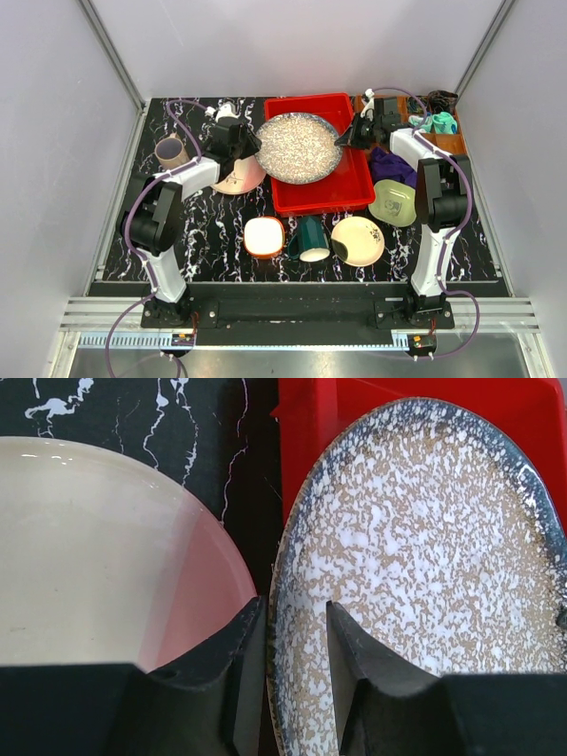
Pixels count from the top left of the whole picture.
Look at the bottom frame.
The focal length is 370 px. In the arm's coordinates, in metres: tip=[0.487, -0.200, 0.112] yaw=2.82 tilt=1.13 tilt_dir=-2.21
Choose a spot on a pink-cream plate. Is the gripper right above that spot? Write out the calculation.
Pink-cream plate: pixel (96, 570)
Where the gripper would land: (293, 611)
Error right in the image ≈ -0.067 m
Error up in the image ≈ 0.022 m
Image right, in the arm's axes = (cos(yaw), sin(yaw)) = (cos(2.82), sin(2.82)) = (-0.949, 0.316)
Image up, in the arm's axes = (-sin(yaw), cos(yaw)) = (-0.316, -0.949)
Move = error right × image right + error up × image up = -0.067 × (-0.949, 0.316) + 0.022 × (-0.316, -0.949) = (0.057, -0.042) m
New position = tip + move = (0.487, -0.200) + (0.057, -0.042) = (0.544, -0.242) m
Length of the move = √(0.057² + (-0.042)²) = 0.071 m
Lined up (within 0.02 m)? 0.071 ≥ 0.02, so no
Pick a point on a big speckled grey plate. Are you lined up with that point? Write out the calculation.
Big speckled grey plate: pixel (428, 590)
Where the gripper would land: (293, 611)
Error right in the image ≈ 0.095 m
Error up in the image ≈ 0.015 m
Image right, in the arm's axes = (cos(yaw), sin(yaw)) = (cos(2.82), sin(2.82)) = (-0.949, 0.316)
Image up, in the arm's axes = (-sin(yaw), cos(yaw)) = (-0.316, -0.949)
Move = error right × image right + error up × image up = 0.095 × (-0.949, 0.316) + 0.015 × (-0.316, -0.949) = (-0.095, 0.016) m
New position = tip + move = (0.487, -0.200) + (-0.095, 0.016) = (0.392, -0.184) m
Length of the move = √((-0.095)² + 0.016²) = 0.096 m
Lined up (within 0.02 m)? 0.096 ≥ 0.02, so no
